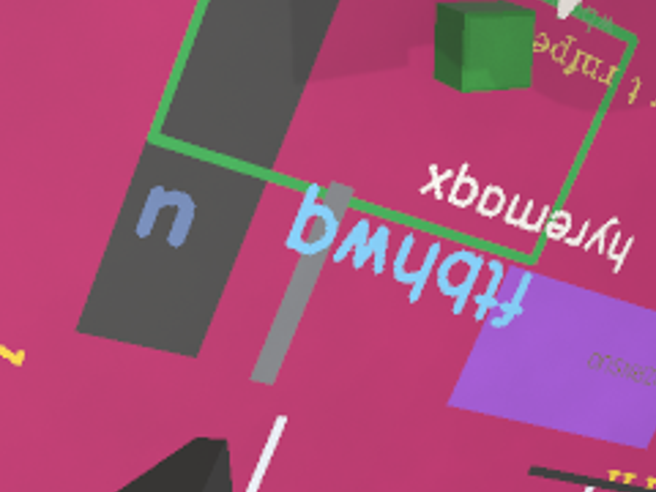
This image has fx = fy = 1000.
the spot at (427, 444) minus the cube at (485, 45) depth (m): 0.08
3D distance between the cube at (485, 45) and the spot at (463, 75) (m): 0.01
depth reading for the spot at (474, 148) (m): 0.33
